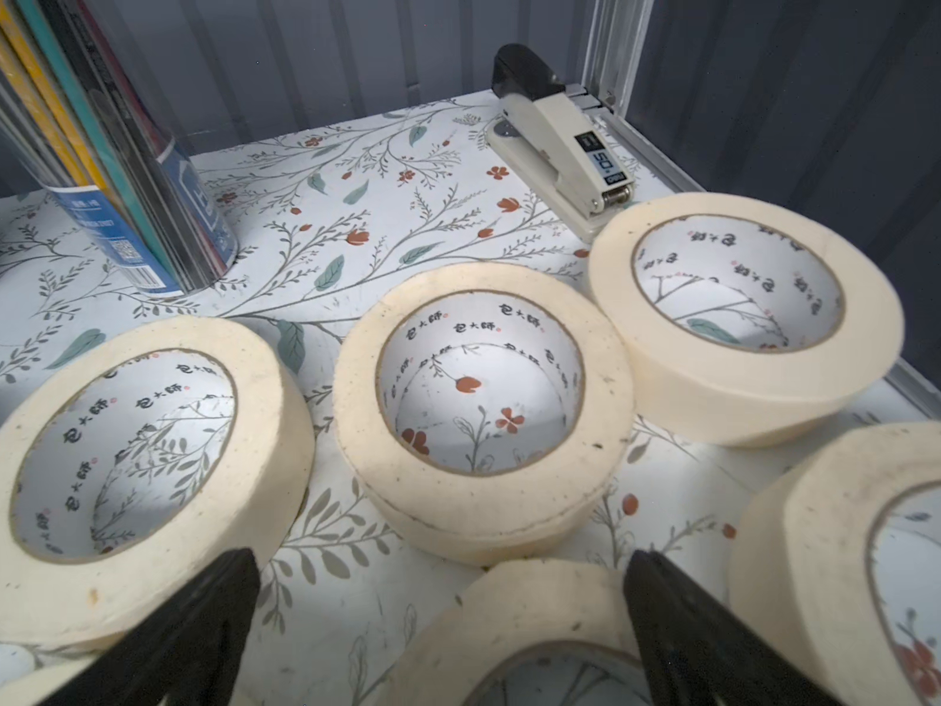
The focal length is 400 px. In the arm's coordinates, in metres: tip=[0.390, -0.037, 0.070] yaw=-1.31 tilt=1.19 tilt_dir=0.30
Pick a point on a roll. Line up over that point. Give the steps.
Roll: pixel (754, 312)
Going straight down, the gripper lands at: (454, 596)
Error right in the picture: about 0.156 m
Error up in the picture: about 0.127 m
Picture right, in the arm's axes = (cos(yaw), sin(yaw)) = (cos(-1.31), sin(-1.31)) = (0.258, -0.966)
Picture up, in the arm's axes = (-sin(yaw), cos(yaw)) = (0.966, 0.258)
Move = error right * picture right + error up * picture up = 0.156 * (0.258, -0.966) + 0.127 * (0.966, 0.258) = (0.163, -0.118) m
Goal = tip + move = (0.390, -0.037) + (0.163, -0.118) = (0.553, -0.155) m
Length of the move = sqrt(0.163^2 + (-0.118)^2) = 0.201 m
Lined up already (within 0.02 m)? 0.201 >= 0.02, so no
